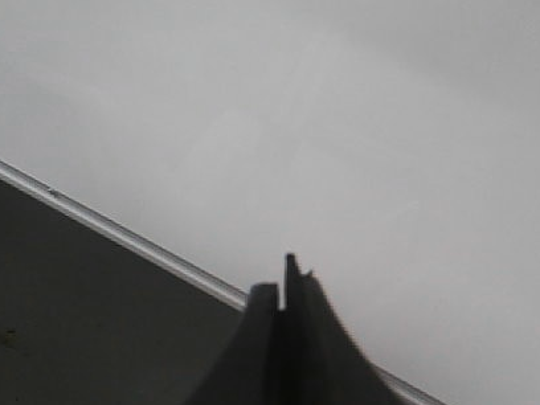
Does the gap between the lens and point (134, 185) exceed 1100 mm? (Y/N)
N.
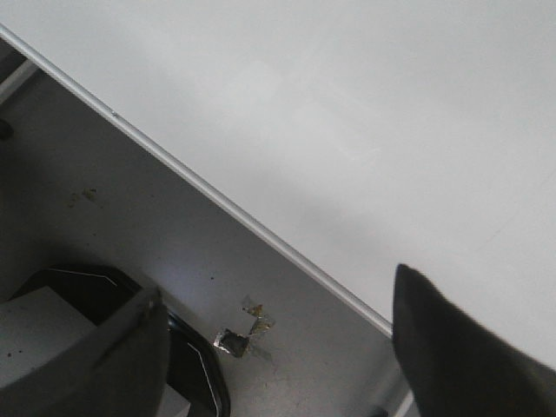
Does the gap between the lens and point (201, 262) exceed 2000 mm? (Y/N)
N.
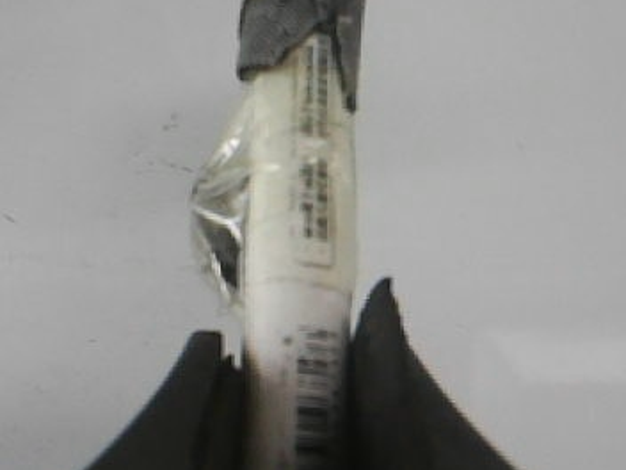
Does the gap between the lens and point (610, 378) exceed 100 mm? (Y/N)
Y.
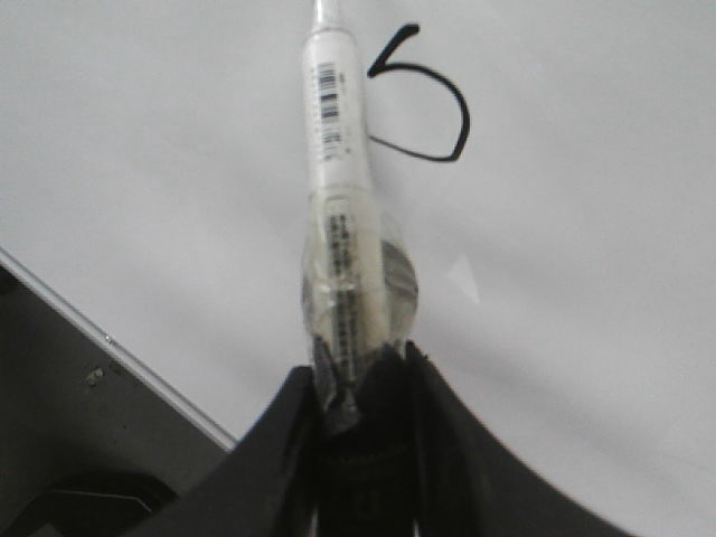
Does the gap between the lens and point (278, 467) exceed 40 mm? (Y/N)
Y.
